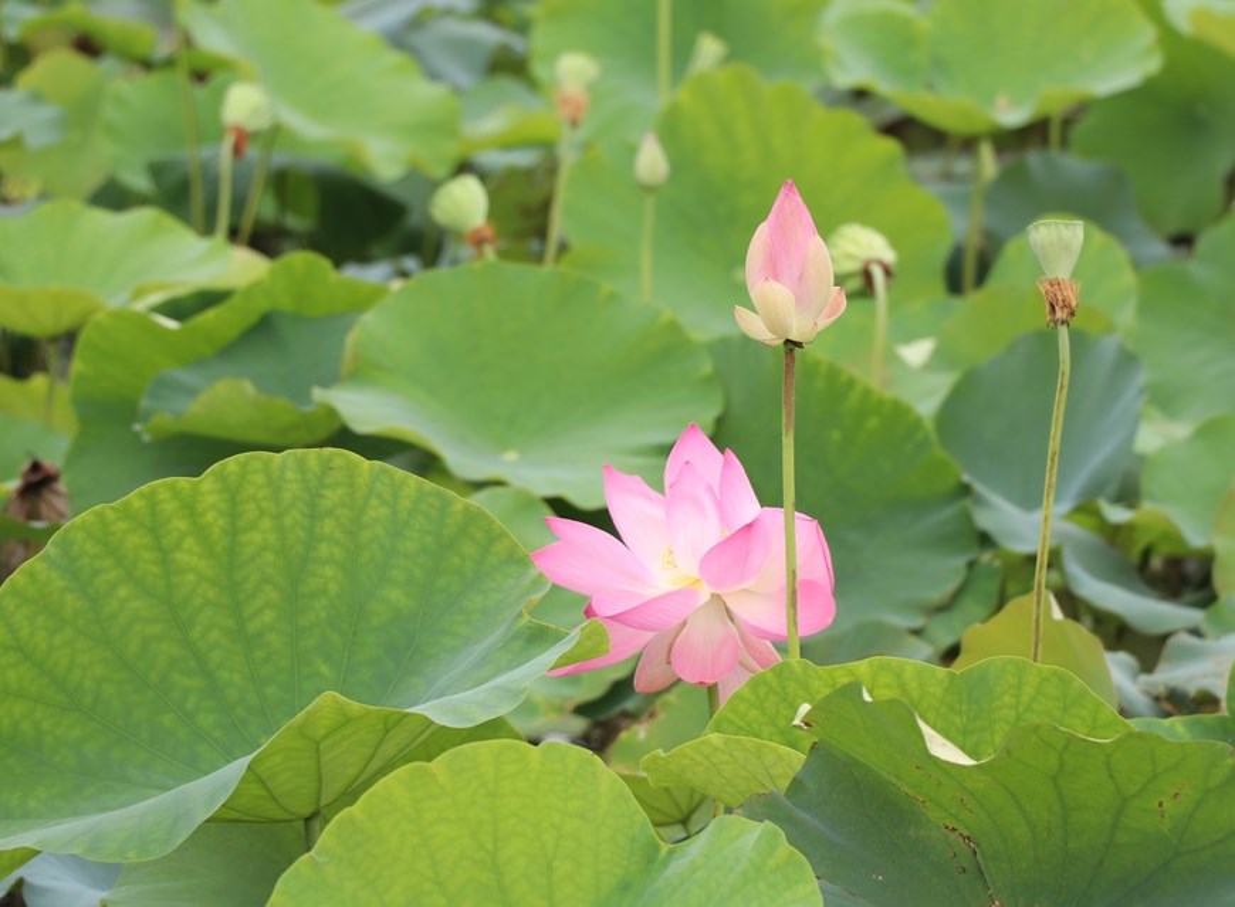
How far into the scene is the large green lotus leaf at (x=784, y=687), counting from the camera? About 1.737m.
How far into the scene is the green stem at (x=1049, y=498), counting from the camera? About 1.763m.
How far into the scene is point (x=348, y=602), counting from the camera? About 1.845m.
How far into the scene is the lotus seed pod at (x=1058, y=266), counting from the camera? About 1.670m.
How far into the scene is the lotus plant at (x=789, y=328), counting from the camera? About 1.645m.
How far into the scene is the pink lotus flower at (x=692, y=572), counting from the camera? About 1.798m.
